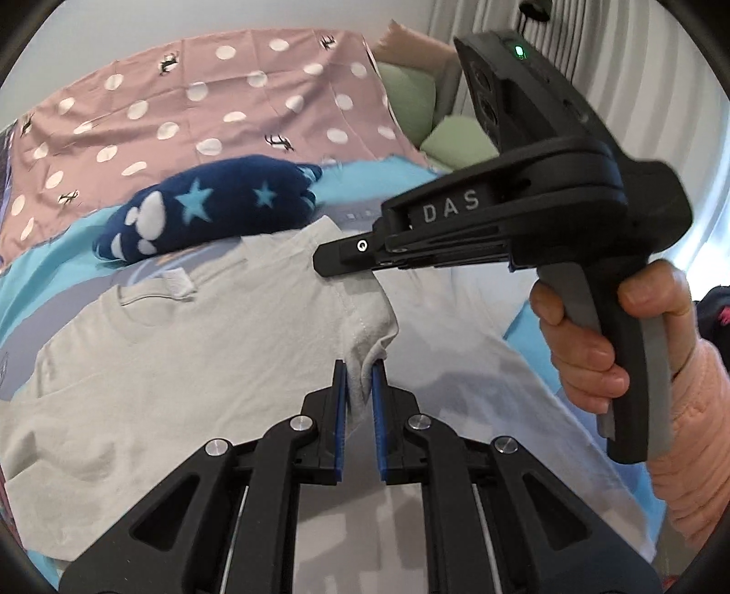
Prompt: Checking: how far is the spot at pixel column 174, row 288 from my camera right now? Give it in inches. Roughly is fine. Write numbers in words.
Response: nine inches

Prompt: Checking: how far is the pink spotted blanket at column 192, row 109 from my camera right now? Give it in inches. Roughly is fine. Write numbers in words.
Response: twenty-three inches

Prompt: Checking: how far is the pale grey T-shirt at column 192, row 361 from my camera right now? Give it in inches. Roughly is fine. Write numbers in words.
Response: seven inches

